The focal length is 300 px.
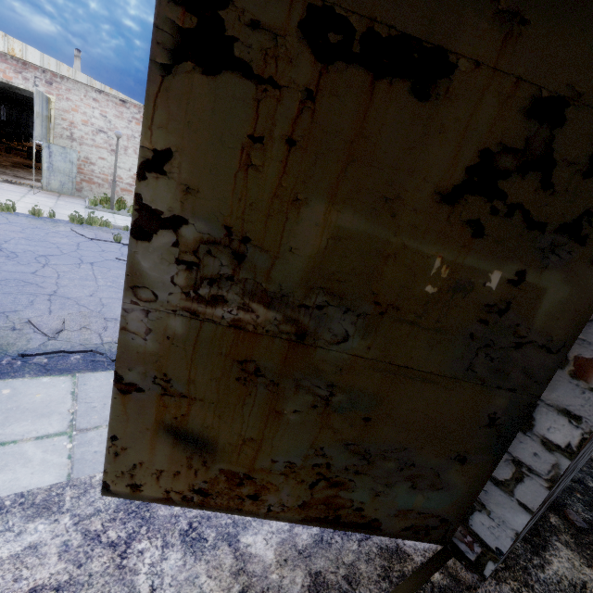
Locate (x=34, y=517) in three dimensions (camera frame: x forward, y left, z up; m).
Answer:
(2.21, 1.95, -1.64)

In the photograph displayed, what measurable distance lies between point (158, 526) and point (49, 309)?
14.0 feet

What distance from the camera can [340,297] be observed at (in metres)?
1.75

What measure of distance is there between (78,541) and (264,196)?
2688mm

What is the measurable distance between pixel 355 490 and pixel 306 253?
1859 millimetres

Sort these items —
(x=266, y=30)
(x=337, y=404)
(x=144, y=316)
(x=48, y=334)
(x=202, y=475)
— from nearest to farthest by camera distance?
(x=266, y=30) < (x=144, y=316) < (x=337, y=404) < (x=202, y=475) < (x=48, y=334)

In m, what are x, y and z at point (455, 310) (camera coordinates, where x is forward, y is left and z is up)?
(1.82, -0.97, -0.09)

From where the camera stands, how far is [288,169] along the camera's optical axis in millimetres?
1516

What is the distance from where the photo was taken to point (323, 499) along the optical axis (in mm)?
2268

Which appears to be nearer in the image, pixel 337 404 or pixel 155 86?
pixel 155 86

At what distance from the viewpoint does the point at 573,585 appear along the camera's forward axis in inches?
99.3

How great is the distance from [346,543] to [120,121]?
1847cm

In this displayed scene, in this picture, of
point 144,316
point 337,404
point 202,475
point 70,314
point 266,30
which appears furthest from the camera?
point 70,314

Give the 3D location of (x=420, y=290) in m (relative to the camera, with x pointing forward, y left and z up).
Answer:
(1.76, -0.74, 0.04)

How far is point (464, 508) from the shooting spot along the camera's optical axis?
2.38 meters

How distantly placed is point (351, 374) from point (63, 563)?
2255 millimetres

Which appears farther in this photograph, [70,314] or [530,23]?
[70,314]

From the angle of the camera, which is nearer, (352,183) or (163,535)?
(352,183)

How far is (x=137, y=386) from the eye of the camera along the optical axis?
6.14 feet

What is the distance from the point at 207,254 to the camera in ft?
5.35

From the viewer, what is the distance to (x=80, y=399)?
3385mm

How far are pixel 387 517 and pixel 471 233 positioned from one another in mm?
2239

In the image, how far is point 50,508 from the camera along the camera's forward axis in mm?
2293
